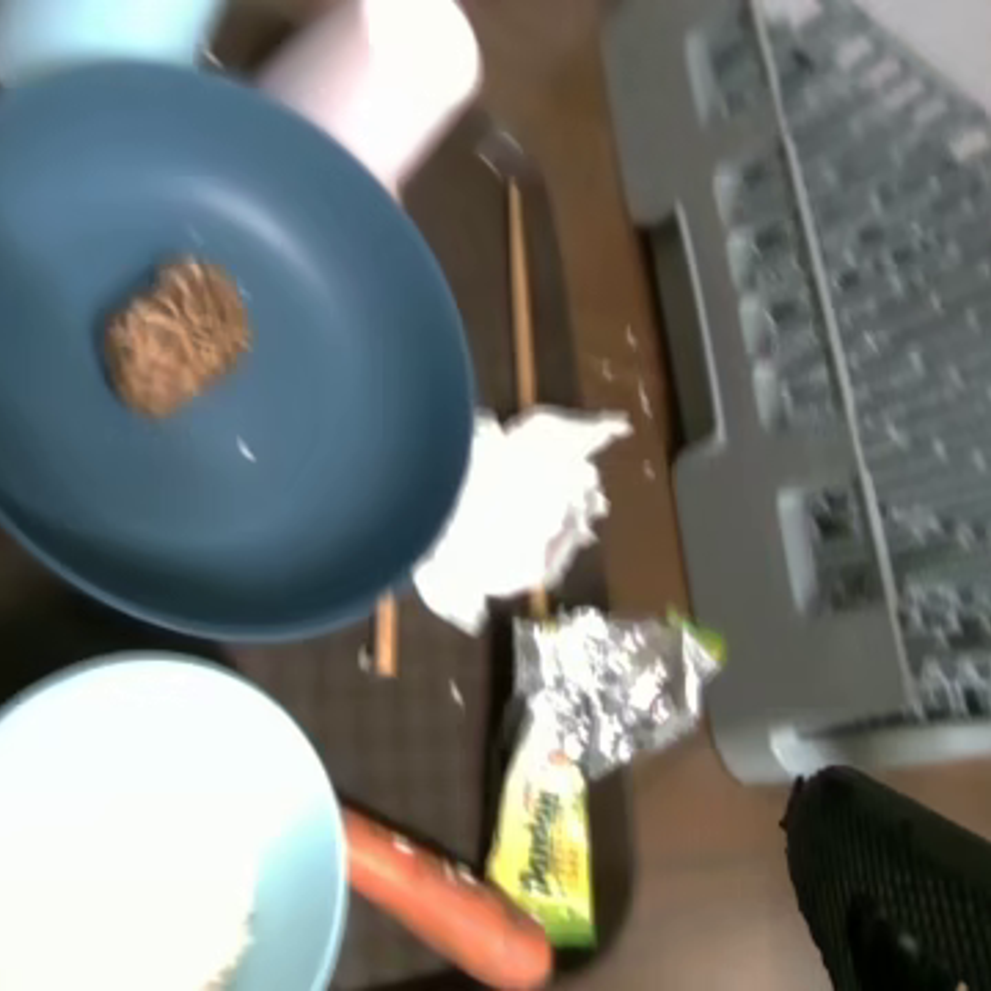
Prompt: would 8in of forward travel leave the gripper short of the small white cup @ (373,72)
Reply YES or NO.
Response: YES

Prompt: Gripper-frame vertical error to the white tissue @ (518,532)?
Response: In the end effector's frame, the vertical correction needed to align with the white tissue @ (518,532) is 4.3in down.

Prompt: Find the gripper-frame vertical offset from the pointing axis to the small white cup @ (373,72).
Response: The TCP, moving up or down in the end effector's frame to center on the small white cup @ (373,72), needs to go 2.7in up.

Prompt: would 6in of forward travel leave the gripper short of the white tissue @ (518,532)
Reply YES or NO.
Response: YES

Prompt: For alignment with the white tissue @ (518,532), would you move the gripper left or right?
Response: From the hand's current position, the white tissue @ (518,532) is to the right.

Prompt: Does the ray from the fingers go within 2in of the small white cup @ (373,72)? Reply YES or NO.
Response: NO

